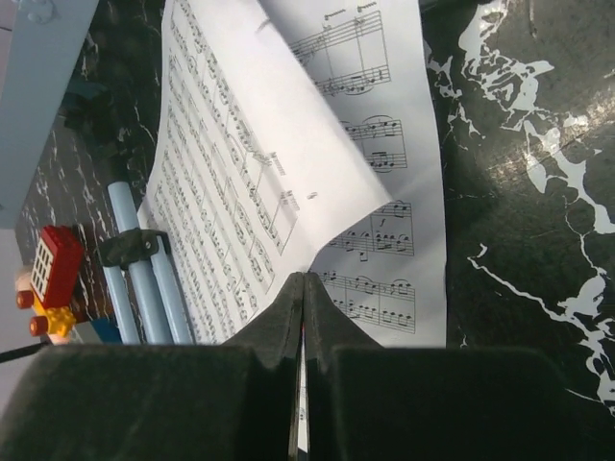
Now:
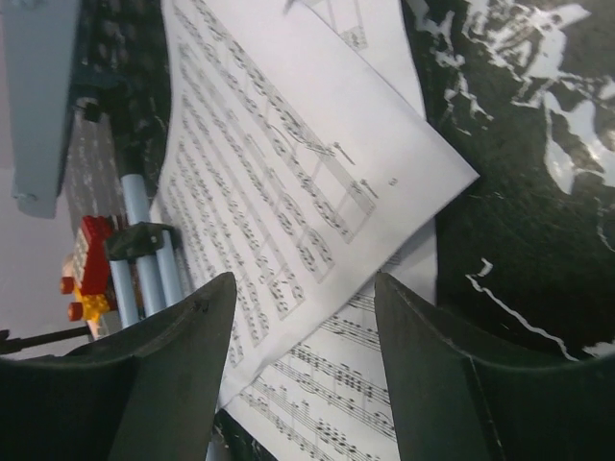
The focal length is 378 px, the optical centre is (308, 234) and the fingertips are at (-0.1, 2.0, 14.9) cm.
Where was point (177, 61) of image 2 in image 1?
[167, 73]
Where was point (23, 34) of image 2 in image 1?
[29, 45]
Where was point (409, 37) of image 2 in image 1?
[427, 73]
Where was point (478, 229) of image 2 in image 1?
[475, 221]
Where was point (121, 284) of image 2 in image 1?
[115, 290]
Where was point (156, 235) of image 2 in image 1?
[149, 241]
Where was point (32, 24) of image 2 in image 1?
[40, 36]
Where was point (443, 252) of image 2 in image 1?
[450, 241]
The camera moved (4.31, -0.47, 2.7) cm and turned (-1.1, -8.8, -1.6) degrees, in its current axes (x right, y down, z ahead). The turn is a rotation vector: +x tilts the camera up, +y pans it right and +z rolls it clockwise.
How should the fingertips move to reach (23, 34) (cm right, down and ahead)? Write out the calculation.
In image 1: (29, 45)
Lens distortion: small
Without the rotation = (29, 45) rotated by (1.1, 8.8, 1.6) degrees = (113, 47)
Disparity in x = 113 − 23 = 90 px
Pixels from centre = 113 − 308 = -195 px
Depth = (focal length × move right − pixels from centre × move ahead) / disparity = (378 × 4.31 − (-195) × 2.7) / 90 = (1629.18 − (-526.5)) / 90 = 2155.68 / 90 = 24.0 cm
Right of the camera ≈ -18.3 cm
Down from the camera ≈ -12.9 cm
Offset = (right, down, depth) − fingertips = (-18.3, -12.9, 24.0) − (-0.1, 2.0, 14.9) = (-18.2, -14.9, 9.1) cm
Between the fingers? no
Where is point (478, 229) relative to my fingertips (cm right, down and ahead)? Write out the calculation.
In image 1: (475, 221)
Lens distortion: small
Without the rotation = (475, 221) rotated by (1.1, 8.8, 1.6) degrees = (551, 218)
Disparity in x = 551 − 478 = 73 px
Pixels from centre = 551 − 308 = 243 px
Depth = (focal length × move right − pixels from centre × move ahead) / disparity = (378 × 4.31 − 243 × 2.7) / 73 = (1629.18 − 656.1) / 73 = 973.08 / 73 = 13.3 cm
Right of the camera = (x − centre x) × depth / focal length = (478 − 308) × 13.3 / 378 = 6.0 cm
Down from the camera = (y − centre y) × depth / focal length = (229 − 234) × 13.3 / 378 = -0.2 cm
Offset = (right, down, depth) − fingertips = (6.0, -0.2, 13.3) − (-0.1, 2.0, 14.9) = (6.1, -2.2, -1.6) cm
Between the fingers? no
